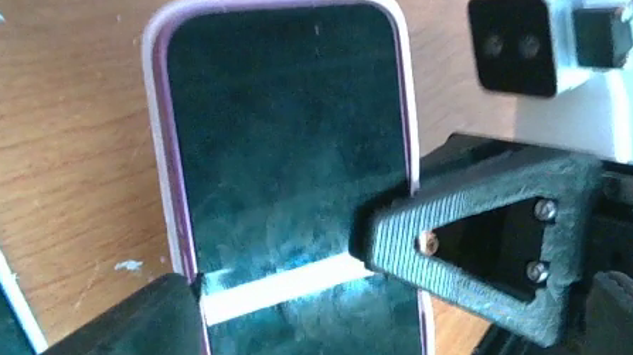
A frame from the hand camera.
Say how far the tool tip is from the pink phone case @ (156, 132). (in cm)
7.0
